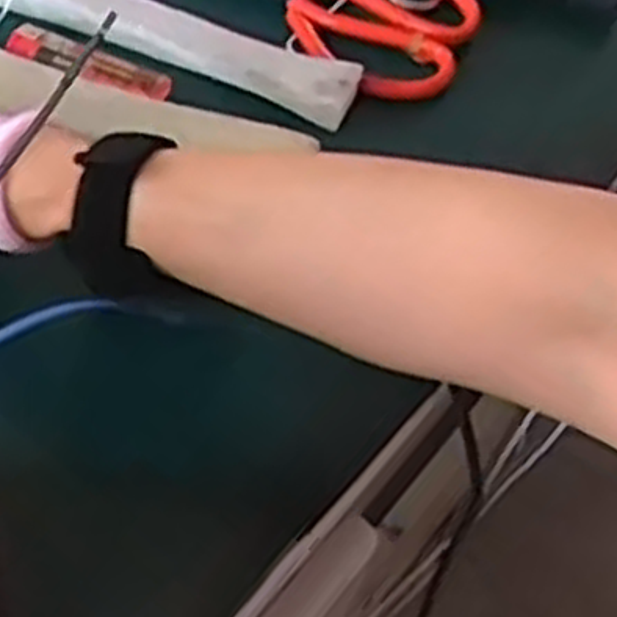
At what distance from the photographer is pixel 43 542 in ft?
1.68

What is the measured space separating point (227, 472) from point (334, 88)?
196mm

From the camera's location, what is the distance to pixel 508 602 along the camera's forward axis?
1067 millimetres

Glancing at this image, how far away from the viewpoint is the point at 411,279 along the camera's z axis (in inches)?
14.38

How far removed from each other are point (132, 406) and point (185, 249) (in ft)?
0.39

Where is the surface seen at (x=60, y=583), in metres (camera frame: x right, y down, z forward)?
(-0.112, 0.125, 0.514)

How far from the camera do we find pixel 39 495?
1.663ft

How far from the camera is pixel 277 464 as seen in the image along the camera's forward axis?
49.3 centimetres

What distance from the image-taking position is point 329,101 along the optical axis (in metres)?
0.56

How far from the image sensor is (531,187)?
0.37 m

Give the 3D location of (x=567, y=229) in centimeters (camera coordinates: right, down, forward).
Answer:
(7.6, -2.4, 35.5)

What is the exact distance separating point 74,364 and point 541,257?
22.1 cm

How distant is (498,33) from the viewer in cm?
64.8

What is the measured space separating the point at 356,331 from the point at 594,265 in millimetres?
80

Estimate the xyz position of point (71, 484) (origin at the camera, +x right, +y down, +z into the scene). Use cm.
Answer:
(-10.6, 7.9, 50.5)

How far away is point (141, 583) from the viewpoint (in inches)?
20.42
